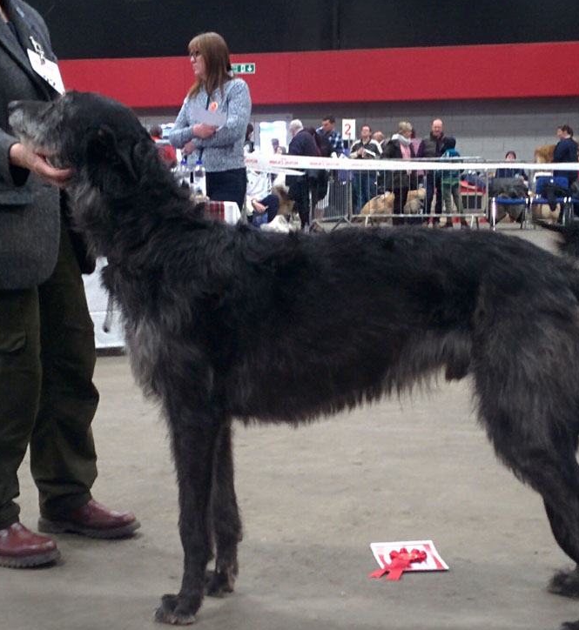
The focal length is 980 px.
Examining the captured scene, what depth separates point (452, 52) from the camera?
718 inches

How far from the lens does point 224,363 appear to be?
2.41 metres

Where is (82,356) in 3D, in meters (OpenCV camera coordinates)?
(-0.63, 0.12, 2.99)

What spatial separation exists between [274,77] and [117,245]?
17.0 m

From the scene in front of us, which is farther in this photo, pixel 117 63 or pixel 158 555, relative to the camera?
pixel 117 63

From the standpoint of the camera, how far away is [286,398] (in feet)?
8.10

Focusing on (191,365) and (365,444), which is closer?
(191,365)

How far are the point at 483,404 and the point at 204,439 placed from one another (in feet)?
2.21

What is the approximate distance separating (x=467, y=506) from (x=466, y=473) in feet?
1.13

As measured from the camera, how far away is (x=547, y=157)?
17310 millimetres

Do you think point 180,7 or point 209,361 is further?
point 180,7

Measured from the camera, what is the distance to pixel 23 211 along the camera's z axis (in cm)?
264

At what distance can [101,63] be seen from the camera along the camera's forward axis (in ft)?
63.3

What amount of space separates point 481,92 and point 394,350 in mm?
16894

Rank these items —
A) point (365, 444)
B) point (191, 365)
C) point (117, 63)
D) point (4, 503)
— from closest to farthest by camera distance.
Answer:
point (191, 365) → point (4, 503) → point (365, 444) → point (117, 63)

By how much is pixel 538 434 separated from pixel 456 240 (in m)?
0.50

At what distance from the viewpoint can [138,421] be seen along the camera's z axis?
14.1 feet

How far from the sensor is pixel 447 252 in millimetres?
2369

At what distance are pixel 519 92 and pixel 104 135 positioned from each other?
17.1m

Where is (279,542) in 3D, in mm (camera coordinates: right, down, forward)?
(-29, 667, 2932)

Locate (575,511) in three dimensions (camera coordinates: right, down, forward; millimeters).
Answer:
(655, 447, 2285)

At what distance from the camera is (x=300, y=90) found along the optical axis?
1884cm

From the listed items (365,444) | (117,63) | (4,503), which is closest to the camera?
(4,503)
